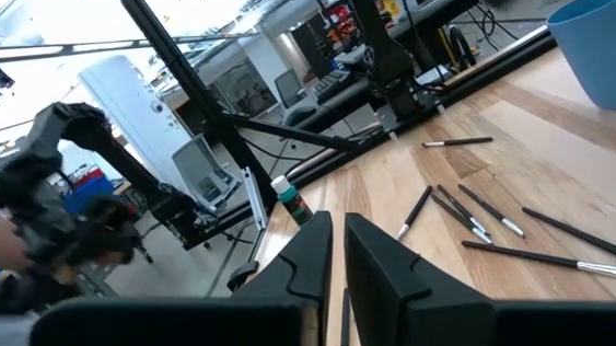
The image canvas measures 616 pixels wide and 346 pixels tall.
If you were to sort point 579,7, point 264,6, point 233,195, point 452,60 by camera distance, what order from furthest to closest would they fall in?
point 264,6
point 233,195
point 452,60
point 579,7

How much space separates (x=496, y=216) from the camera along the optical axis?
14.68 inches

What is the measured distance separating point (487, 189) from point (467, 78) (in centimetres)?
41.7

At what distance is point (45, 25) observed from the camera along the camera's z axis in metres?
3.473

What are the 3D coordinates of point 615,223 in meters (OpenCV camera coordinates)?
(0.248, 0.041, 0.288)

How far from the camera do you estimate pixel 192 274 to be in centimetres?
327.3

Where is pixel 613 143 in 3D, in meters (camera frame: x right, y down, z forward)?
(0.314, -0.030, 0.366)

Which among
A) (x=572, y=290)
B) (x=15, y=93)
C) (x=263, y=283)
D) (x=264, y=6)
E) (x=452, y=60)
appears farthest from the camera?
(x=264, y=6)

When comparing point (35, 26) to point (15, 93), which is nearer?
point (35, 26)

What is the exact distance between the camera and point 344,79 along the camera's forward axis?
1.228m

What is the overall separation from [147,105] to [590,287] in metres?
3.865

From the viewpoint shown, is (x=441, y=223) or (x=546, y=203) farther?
(x=441, y=223)

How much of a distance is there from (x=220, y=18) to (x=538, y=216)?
213.58 inches

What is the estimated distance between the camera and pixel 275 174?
95.3 centimetres

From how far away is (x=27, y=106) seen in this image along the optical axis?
4.048m

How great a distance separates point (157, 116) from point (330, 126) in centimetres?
294.9

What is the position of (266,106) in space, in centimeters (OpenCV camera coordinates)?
(-62.9, -100.3, 537.5)

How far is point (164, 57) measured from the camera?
28.56 inches

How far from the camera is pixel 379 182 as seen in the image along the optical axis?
1.995 ft

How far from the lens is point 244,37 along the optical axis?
5150 mm

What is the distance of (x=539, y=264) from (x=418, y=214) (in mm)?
173

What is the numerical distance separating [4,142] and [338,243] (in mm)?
4988

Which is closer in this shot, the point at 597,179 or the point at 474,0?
the point at 597,179
